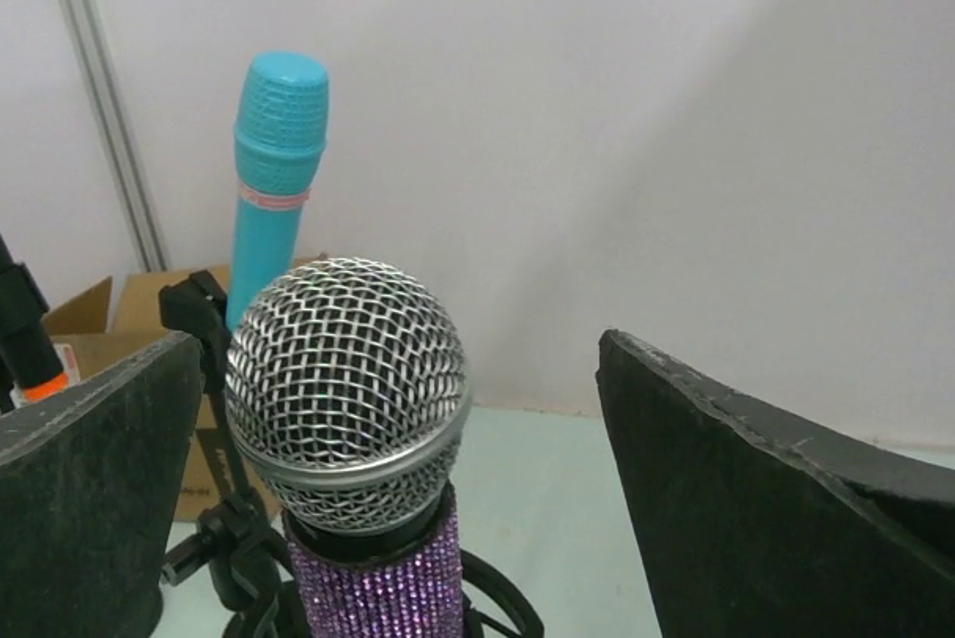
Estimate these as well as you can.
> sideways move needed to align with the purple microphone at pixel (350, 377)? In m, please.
left by 0.009
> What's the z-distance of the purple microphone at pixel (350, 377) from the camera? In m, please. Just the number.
0.124
